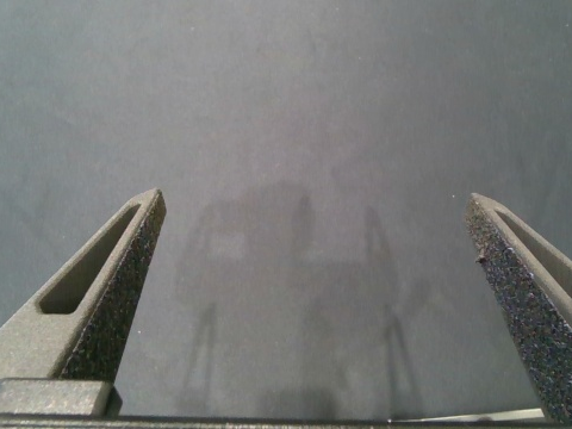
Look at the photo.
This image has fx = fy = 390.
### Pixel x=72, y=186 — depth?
about 10.3 in

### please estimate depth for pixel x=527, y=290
about 3.6 in

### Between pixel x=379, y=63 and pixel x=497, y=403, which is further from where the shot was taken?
pixel x=379, y=63

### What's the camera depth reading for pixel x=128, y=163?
about 10.6 in

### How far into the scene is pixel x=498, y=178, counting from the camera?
about 10.5 in

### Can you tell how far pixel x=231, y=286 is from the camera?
about 9.3 in

